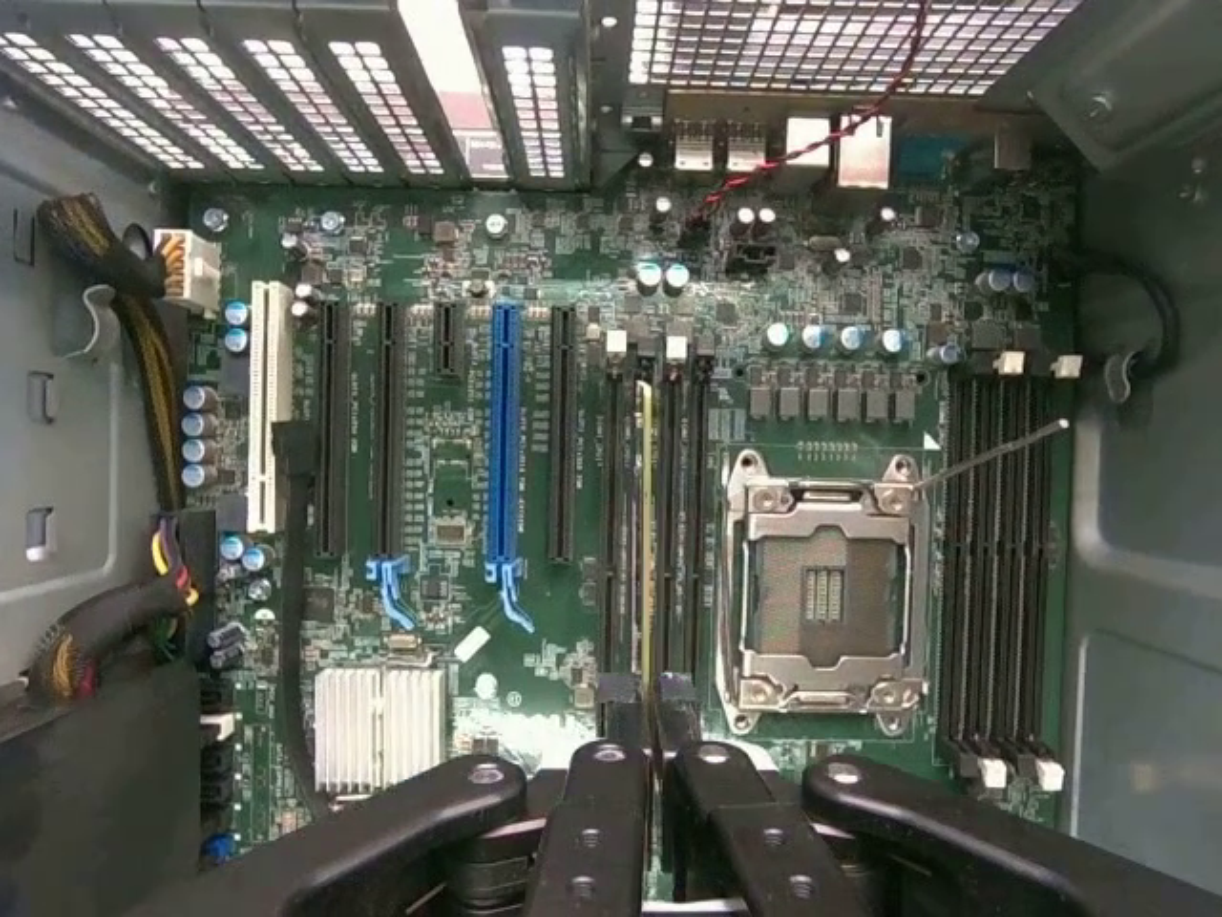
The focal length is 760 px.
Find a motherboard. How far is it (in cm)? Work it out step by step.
Pixel: (489, 344)
Opposite edges: (217, 513), (1068, 486)
Span in pixels = √((1068 - 217)² + (513 - 486)²) = 851 px
Actual span ≈ 30.9 cm
Depth = focal length × actual span / span in pixels = 760 × 30.9 / 851 = 27.6 cm
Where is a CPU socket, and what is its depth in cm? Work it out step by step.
Pixel: (825, 558)
Opposite edges: (819, 711), (825, 480)
Span in pixels = √((825 - 819)² + (711 - 480)²) = 231 px
Actual span ≈ 8.3 cm
Depth = focal length × actual span / span in pixels = 760 × 8.3 / 231 = 27.3 cm
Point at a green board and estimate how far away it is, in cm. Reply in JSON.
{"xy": [569, 249], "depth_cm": 27.1}
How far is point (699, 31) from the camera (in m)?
0.203
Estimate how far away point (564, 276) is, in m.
0.271
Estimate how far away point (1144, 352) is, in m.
0.245
